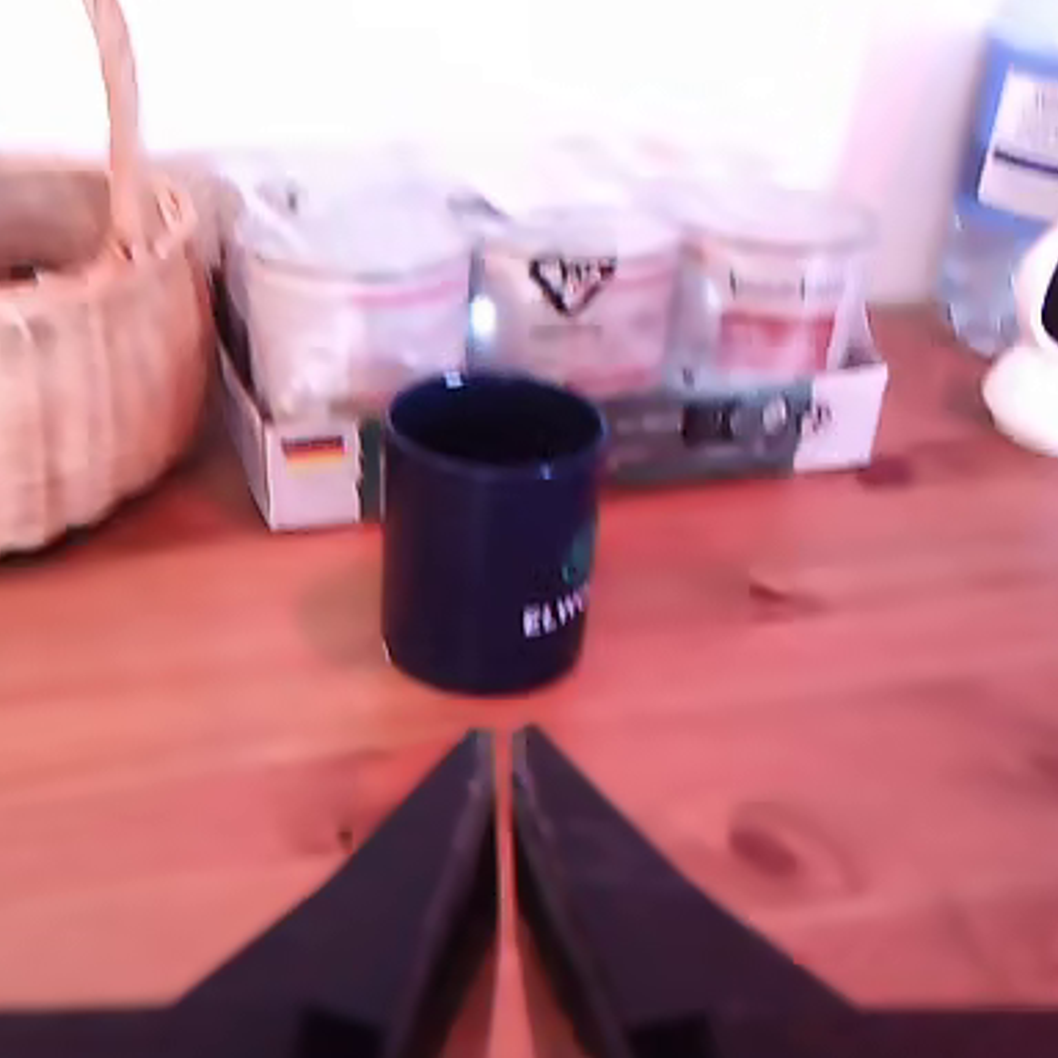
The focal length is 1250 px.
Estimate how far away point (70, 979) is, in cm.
34.2
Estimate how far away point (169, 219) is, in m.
0.538
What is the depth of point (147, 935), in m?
0.356
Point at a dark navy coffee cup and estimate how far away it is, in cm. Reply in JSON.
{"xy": [475, 568], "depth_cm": 43.1}
